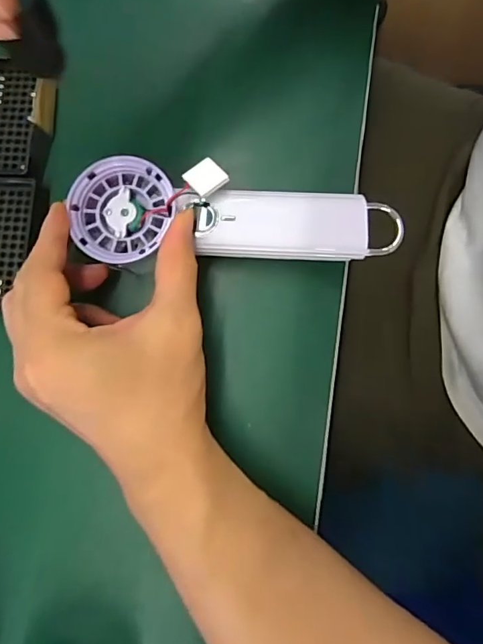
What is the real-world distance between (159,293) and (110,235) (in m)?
0.057

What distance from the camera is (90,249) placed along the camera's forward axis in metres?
0.263

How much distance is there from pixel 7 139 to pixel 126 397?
207 millimetres

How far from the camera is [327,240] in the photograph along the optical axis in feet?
0.923

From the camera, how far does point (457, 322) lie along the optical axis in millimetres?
405

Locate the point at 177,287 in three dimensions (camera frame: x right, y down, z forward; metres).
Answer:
(-0.034, -0.022, 0.247)

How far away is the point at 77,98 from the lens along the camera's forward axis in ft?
1.274

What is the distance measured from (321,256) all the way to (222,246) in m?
0.061

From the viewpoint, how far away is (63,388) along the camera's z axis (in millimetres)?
221

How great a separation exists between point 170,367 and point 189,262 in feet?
0.183

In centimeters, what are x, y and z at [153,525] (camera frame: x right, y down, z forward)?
(-4.4, 9.2, 26.0)

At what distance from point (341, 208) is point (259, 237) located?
0.053 metres

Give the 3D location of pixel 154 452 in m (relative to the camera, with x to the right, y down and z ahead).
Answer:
(-0.042, 0.055, 0.242)

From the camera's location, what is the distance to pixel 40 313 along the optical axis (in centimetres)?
22.6

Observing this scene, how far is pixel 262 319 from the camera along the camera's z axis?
1.113 feet

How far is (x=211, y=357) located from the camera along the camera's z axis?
1.069 feet

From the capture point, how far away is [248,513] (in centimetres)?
26.7
